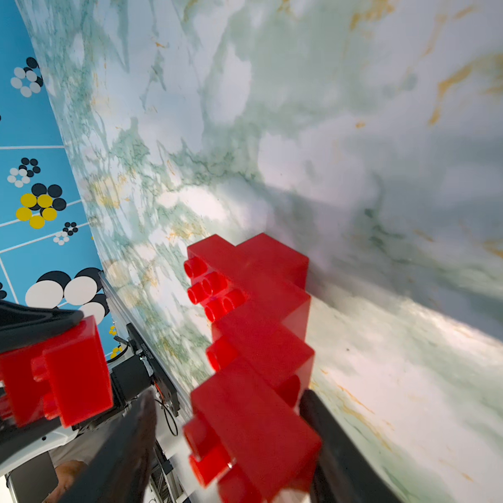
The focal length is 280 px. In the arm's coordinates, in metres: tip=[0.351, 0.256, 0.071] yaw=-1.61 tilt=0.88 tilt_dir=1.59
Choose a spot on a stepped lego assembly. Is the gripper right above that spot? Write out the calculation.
Stepped lego assembly: at (245, 428)
Spot straight below the gripper: (326, 320)
Gap right in the image ≈ 0.016 m, after correcting for the viewing angle (in raw pixels, the point is left of the landing spot)
Gap up in the image ≈ 0.017 m, after correcting for the viewing angle (in raw pixels, the point is below the landing spot)
Image right, in the arm's axes = (cos(yaw), sin(yaw)) = (cos(-1.61), sin(-1.61)) = (-0.039, -0.999)
Image up, in the arm's axes = (-sin(yaw), cos(yaw)) = (0.999, -0.039)
Move = gap right × image right + gap up × image up = 0.016 × (-0.039, -0.999) + 0.017 × (0.999, -0.039) = (0.016, -0.017) m
Goal = tip + move = (0.351, 0.256) + (0.016, -0.017) = (0.367, 0.239) m
Length of the move = √(0.016² + (-0.017)²) = 0.023 m
Lined up (within 0.02 m)? 0.023 ≥ 0.02, so no
